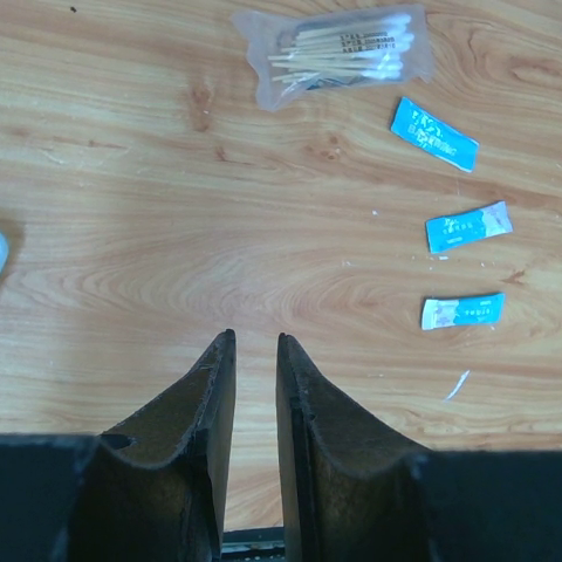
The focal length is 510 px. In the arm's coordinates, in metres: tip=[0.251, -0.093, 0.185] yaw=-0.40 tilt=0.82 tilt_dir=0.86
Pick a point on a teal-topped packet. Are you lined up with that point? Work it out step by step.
Teal-topped packet: pixel (482, 223)
Where the gripper would land, going straight down: (165, 280)
Gap right in the image: about 0.238 m
Gap up in the image: about 0.040 m
Image right, in the arm's axes = (cos(yaw), sin(yaw)) = (cos(-0.40), sin(-0.40)) = (0.921, -0.389)
Image up, in the arm's axes = (-sin(yaw), cos(yaw)) = (0.389, 0.921)
Move = gap right * image right + gap up * image up = 0.238 * (0.921, -0.389) + 0.040 * (0.389, 0.921) = (0.235, -0.056) m
New position = tip + move = (0.251, -0.093) + (0.235, -0.056) = (0.486, -0.149) m
Distance to move = sqrt(0.235^2 + (-0.056)^2) = 0.242 m
Lined up (within 0.02 m)? 0.242 >= 0.02, so no
